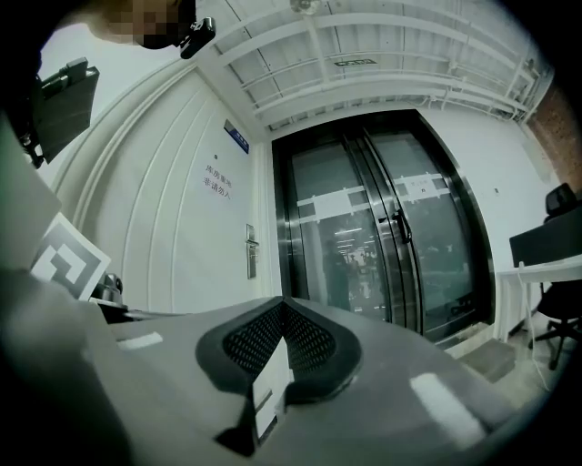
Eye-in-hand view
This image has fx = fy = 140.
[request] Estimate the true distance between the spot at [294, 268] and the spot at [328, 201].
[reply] About 670mm.
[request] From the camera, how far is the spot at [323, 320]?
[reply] About 72mm.
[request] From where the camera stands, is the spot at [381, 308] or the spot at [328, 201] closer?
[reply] The spot at [381, 308].
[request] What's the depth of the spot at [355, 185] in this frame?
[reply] About 1142mm.
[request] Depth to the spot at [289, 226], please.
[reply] About 1256mm.
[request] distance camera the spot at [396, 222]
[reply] About 936mm.
